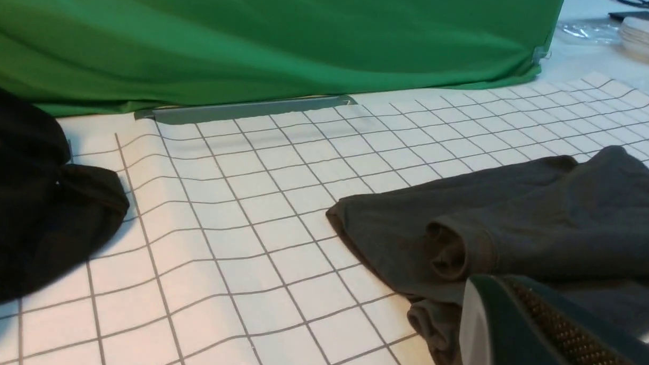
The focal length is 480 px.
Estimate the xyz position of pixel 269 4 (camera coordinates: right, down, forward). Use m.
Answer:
(-0.067, -0.217, 0.586)

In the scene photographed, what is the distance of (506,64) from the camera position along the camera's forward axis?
829 millimetres

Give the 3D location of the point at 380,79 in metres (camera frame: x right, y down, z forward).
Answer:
(0.085, -0.157, 0.731)

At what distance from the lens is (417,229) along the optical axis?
1.511 ft

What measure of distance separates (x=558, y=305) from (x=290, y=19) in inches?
22.37

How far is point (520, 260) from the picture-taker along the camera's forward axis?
38.2 centimetres

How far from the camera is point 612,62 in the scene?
3.435 feet

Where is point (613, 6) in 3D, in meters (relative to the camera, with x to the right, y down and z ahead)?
(0.930, -0.569, 1.556)

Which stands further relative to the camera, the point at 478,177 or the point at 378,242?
the point at 478,177

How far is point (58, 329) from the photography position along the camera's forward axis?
1.100ft

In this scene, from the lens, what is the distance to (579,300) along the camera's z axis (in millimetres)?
390

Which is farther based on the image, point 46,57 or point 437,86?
point 437,86

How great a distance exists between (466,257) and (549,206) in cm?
14.2

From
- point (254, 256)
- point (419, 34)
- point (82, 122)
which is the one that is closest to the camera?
point (254, 256)

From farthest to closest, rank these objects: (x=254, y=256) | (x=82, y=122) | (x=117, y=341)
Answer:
(x=82, y=122) → (x=254, y=256) → (x=117, y=341)

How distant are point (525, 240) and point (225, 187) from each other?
0.944ft

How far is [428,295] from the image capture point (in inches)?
14.42

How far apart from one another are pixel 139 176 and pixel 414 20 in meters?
0.449

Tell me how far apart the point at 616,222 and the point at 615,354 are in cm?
44.3

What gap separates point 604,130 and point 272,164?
21.08 inches

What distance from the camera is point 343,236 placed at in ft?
1.487

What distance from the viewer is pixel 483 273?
379 millimetres

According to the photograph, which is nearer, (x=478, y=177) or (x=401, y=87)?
(x=478, y=177)
